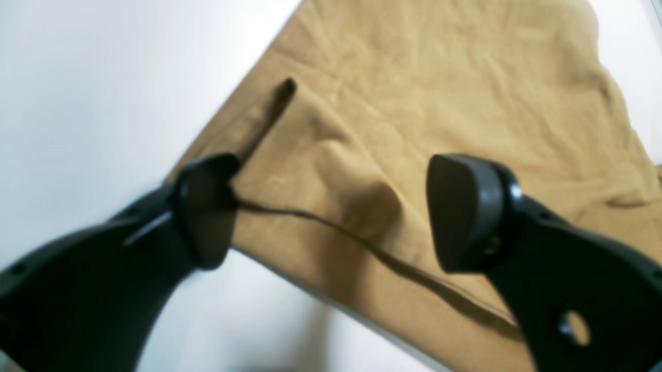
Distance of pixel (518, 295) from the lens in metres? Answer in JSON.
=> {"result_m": 0.070}
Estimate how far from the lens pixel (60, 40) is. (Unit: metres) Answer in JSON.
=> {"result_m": 0.094}
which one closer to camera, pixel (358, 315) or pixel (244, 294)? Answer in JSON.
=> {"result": "pixel (244, 294)"}
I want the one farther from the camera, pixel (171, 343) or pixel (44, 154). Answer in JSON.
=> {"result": "pixel (171, 343)"}
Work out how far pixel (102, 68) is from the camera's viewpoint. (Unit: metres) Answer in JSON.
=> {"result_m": 0.100}
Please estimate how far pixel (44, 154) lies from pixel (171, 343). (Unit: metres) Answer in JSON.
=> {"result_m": 0.085}
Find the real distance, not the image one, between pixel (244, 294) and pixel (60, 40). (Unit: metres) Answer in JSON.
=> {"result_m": 0.117}
